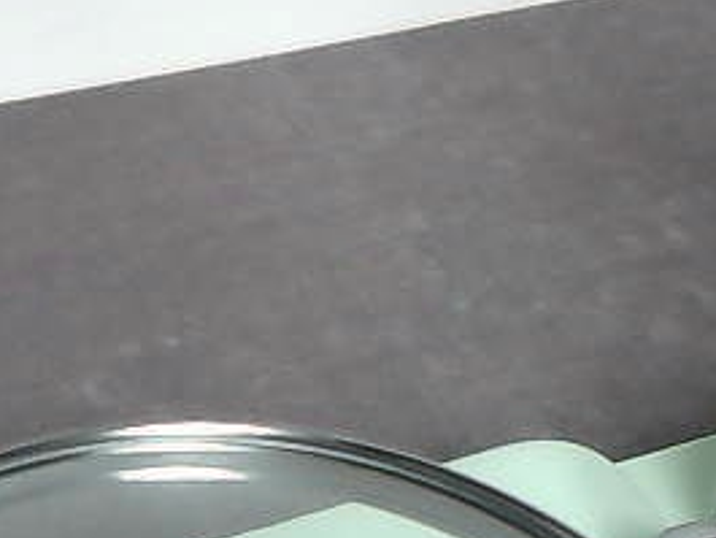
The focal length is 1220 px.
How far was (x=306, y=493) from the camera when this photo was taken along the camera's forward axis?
0.598 feet

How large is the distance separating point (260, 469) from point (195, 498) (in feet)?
0.04

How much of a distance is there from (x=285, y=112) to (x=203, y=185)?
0.08m

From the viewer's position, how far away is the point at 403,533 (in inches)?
7.04

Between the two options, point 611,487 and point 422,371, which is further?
point 422,371

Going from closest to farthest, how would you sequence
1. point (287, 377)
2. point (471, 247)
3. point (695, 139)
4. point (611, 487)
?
point (611, 487) → point (287, 377) → point (471, 247) → point (695, 139)

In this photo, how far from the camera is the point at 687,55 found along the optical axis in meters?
0.77

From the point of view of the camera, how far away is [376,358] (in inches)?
21.52

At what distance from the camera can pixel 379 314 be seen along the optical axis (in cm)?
56.9

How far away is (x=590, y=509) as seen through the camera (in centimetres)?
38.0

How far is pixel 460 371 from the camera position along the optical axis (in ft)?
1.79

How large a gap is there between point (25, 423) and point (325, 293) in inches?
6.17

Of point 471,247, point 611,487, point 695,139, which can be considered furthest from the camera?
point 695,139

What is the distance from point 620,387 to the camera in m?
0.55

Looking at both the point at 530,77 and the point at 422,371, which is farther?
the point at 530,77

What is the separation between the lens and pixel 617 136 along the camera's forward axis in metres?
0.70

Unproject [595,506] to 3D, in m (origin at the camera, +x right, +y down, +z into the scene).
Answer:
(0.073, 0.073, 0.382)

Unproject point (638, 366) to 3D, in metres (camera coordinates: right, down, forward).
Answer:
(0.124, 0.044, 0.563)

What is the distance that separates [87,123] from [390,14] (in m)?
0.20

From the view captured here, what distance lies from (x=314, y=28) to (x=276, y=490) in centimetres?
58.0

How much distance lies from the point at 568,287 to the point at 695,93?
0.20 meters

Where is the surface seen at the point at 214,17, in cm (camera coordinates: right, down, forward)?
(-8.0, -13.9, 69.9)

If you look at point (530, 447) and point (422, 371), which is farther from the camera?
point (422, 371)
